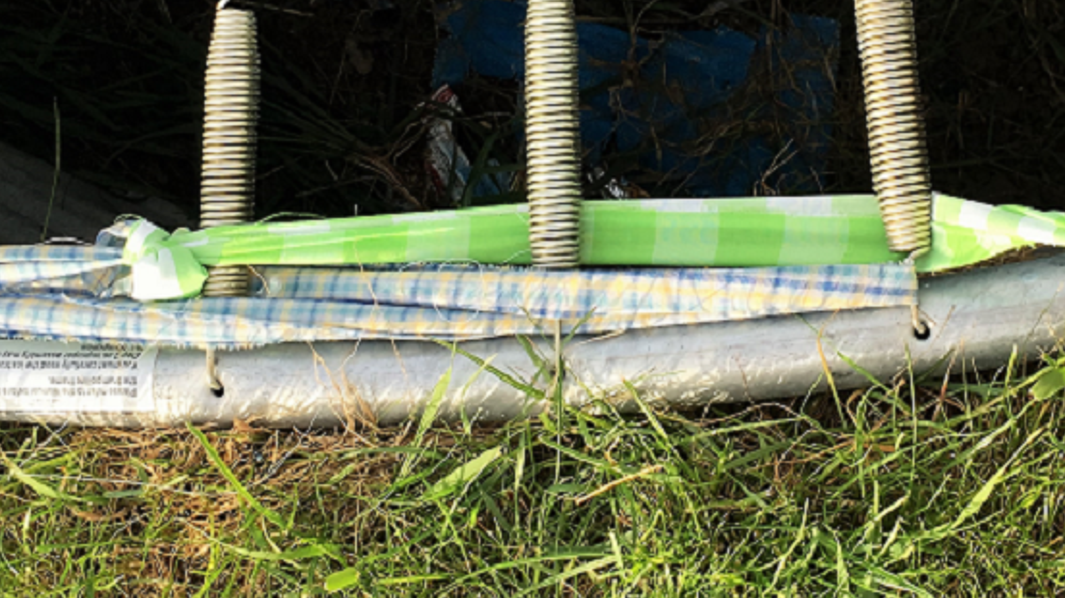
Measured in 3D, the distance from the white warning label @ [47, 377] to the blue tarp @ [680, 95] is 35.1 cm.
